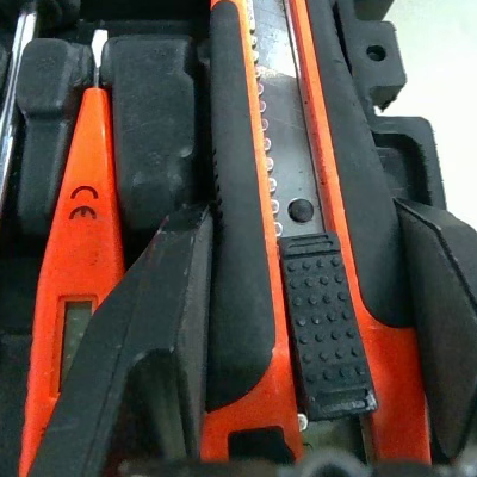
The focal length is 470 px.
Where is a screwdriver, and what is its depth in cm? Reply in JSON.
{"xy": [82, 262], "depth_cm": 8.8}
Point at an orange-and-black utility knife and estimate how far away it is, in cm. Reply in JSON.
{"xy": [314, 351], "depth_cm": 8.1}
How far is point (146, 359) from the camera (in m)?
0.060
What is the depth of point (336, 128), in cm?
10.2
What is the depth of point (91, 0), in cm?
12.2
